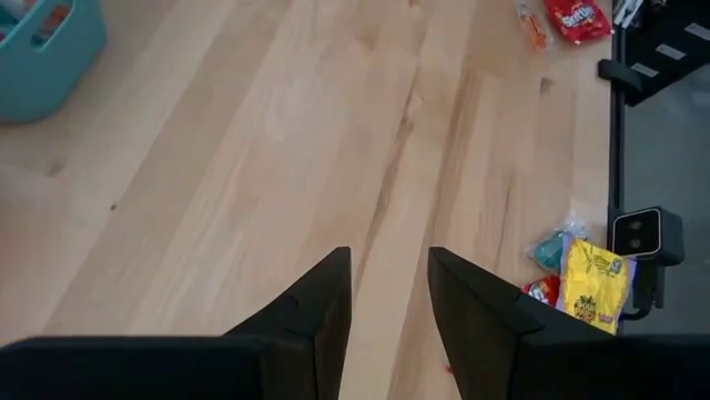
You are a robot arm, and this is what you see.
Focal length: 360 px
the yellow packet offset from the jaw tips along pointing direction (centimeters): 17.6
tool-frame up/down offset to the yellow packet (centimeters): down by 10.7
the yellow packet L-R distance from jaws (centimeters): right by 19.8
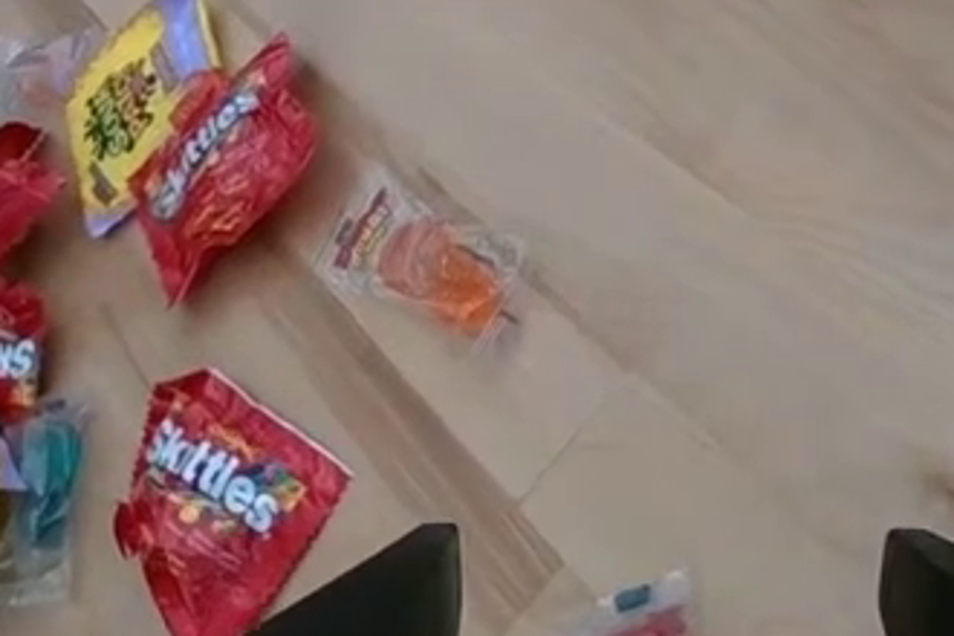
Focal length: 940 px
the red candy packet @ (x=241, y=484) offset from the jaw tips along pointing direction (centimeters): 15.3
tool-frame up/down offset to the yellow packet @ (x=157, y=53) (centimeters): up by 5.3
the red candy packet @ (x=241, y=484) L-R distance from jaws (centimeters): left by 11.2
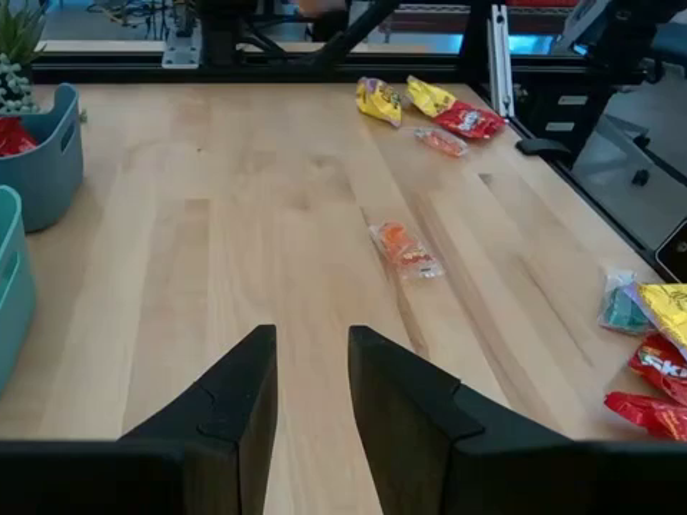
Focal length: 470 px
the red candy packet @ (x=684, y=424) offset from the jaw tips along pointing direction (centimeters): 10.5
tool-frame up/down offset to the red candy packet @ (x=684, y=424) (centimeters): down by 10.9
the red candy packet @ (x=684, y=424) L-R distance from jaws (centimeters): right by 20.5
